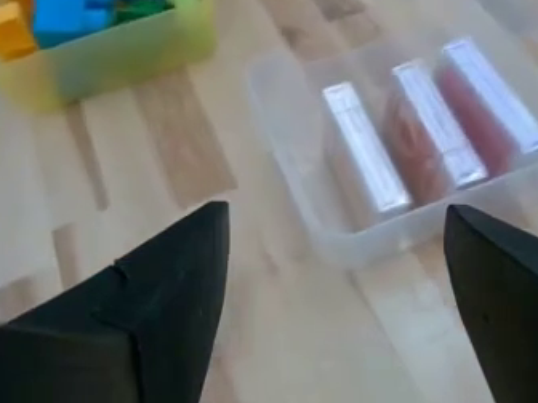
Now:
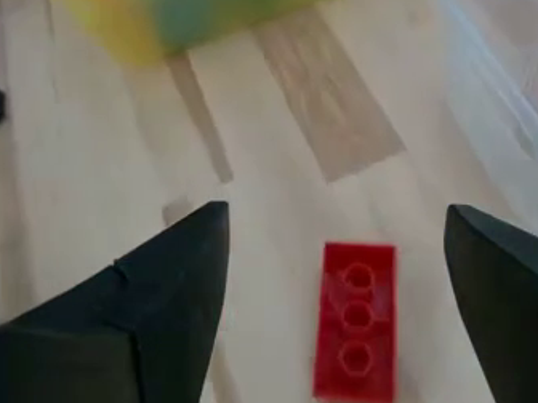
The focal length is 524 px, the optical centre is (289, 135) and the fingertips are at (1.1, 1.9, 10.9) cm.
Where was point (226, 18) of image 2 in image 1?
[113, 78]
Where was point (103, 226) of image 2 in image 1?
[5, 244]
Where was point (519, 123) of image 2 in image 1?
[288, 180]
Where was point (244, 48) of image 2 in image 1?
[125, 102]
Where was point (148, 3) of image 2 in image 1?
[49, 69]
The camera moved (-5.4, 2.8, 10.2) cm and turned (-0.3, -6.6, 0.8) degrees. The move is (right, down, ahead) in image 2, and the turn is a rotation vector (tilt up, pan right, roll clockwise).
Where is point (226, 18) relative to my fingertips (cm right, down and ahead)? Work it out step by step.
Match in image 1: (113, 78)
Lens distortion: small
Without the rotation = (113, 78) rotated by (0.3, 6.6, -0.8) degrees = (177, 79)
Disparity in y = 79 - 18 = 61 px
Pixels from centre = 79 - 135 = -56 px
Depth = (focal length * move down - pixels from centre * move ahead) / disparity = (524 * 2.8 - (-56) * 10.2) / 61 = (1467.2 - (-571.2)) / 61 = 2038.4 / 61 = 33.4 cm
Right of the camera = (x - centre x) * depth / focal length = (226 - 289) * 33.4 / 524 = -4.0 cm
Down from the camera = (y - centre y) * depth / focal length = (18 - 135) * 33.4 / 524 = -7.5 cm
From the fingertips = (right, down, depth) - fingertips = (-4.0, -7.5, 33.4) - (1.1, 1.9, 10.9) = (-5.1, -9.4, 22.5) cm
If I closed now, would that point be between the fingertips? no
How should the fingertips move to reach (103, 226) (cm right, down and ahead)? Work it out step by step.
Match in image 1: (5, 244)
Lens distortion: small, but the parallax is too slight for a reliable depth
Depth ≈ 28.1 cm
Right of the camera = (x - centre x) * depth / focal length = (103 - 289) * 28.1 / 524 = -10.0 cm
Down from the camera = (y - centre y) * depth / focal length = (226 - 135) * 28.1 / 524 = 4.9 cm
From the fingertips = (right, down, depth) - fingertips = (-10.0, 4.9, 28.1) - (1.1, 1.9, 10.9) = (-11.1, 3.0, 17.2) cm
If I closed now, would that point be between the fingertips? no
